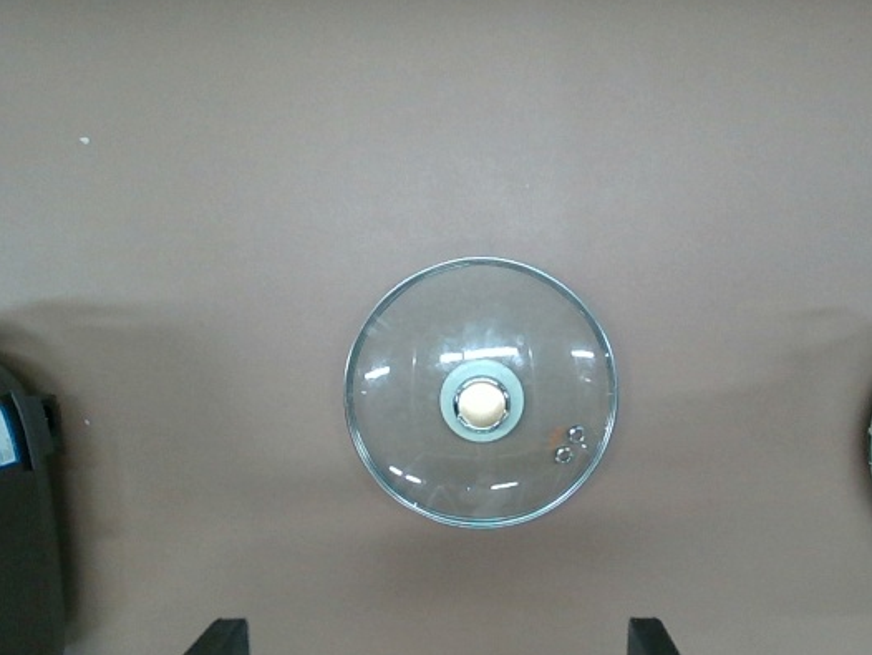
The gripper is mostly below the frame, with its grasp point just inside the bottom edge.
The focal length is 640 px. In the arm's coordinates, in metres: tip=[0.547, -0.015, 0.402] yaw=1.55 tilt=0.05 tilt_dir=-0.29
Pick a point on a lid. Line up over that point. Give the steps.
Lid: pixel (481, 403)
Going straight down, the gripper lands at: (474, 408)
Error right in the image ≈ 0.006 m
Error up in the image ≈ 0.004 m
Image right, in the arm's axes = (cos(yaw), sin(yaw)) = (cos(1.55), sin(1.55)) = (0.021, 1.000)
Image up, in the arm's axes = (-sin(yaw), cos(yaw)) = (-1.000, 0.021)
Move = error right × image right + error up × image up = 0.006 × (0.021, 1.000) + 0.004 × (-1.000, 0.021) = (-0.004, 0.006) m
New position = tip + move = (0.547, -0.015) + (-0.004, 0.006) = (0.543, -0.009) m
Length of the move = √((-0.004)² + 0.006²) = 0.007 m
Lined up before moving (within 0.02 m)? 0.007 < 0.02, so yes
